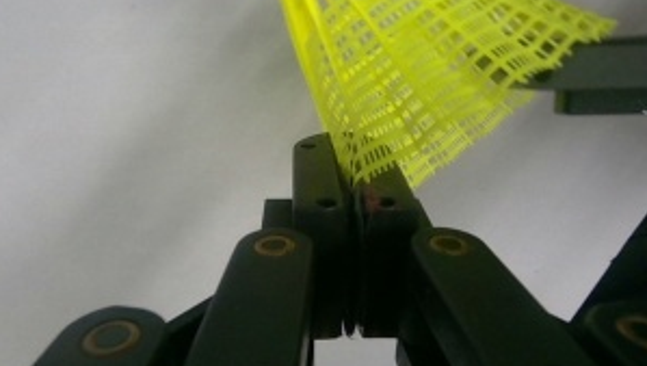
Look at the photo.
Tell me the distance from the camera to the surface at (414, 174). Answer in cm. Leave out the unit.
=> 10.4
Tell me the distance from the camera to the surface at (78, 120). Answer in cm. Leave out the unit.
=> 13.7
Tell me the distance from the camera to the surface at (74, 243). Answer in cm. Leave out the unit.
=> 14.0
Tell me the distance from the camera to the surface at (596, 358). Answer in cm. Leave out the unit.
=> 6.2
